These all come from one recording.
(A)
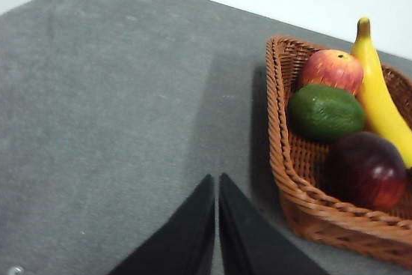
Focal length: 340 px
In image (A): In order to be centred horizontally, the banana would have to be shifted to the left.
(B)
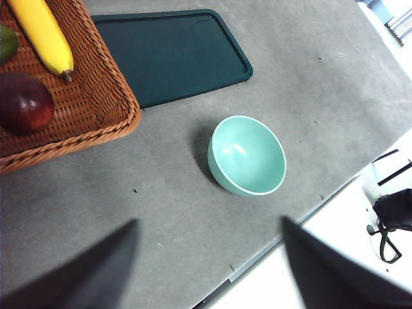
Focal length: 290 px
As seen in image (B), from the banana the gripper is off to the right.
